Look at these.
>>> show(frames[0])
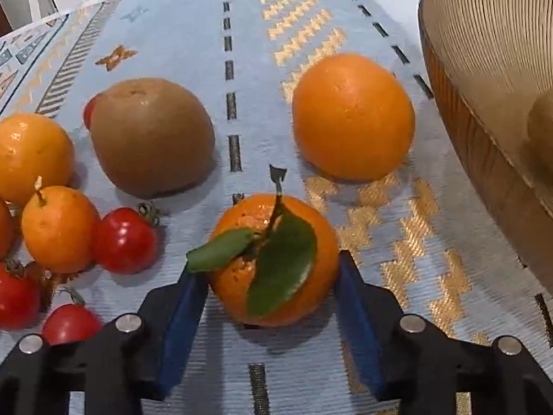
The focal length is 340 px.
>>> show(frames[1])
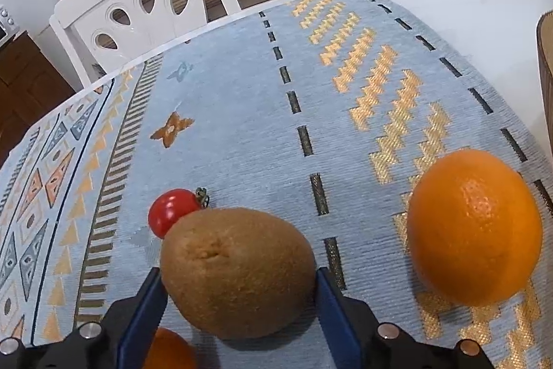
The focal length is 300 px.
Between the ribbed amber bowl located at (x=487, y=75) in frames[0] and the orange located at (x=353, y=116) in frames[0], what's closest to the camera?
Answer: The orange.
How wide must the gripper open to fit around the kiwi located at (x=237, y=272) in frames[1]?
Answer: Around 5.6cm.
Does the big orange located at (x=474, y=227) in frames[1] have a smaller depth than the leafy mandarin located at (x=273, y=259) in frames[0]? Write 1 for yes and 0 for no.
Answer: 1
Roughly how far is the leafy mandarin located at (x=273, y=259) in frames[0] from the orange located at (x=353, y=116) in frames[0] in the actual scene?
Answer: Around 6.3cm.
